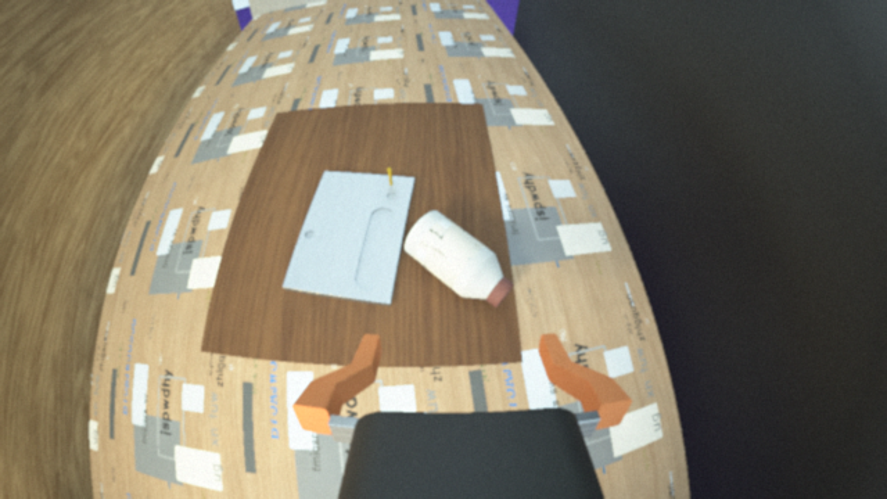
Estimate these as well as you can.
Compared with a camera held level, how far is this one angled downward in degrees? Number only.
61
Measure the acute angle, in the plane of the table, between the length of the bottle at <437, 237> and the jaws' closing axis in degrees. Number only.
41
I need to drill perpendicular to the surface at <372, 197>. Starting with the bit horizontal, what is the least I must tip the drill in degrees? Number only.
90
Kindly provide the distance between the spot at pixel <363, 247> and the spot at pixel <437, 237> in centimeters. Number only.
9.7
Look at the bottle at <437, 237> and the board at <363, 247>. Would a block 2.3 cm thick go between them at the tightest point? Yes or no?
no
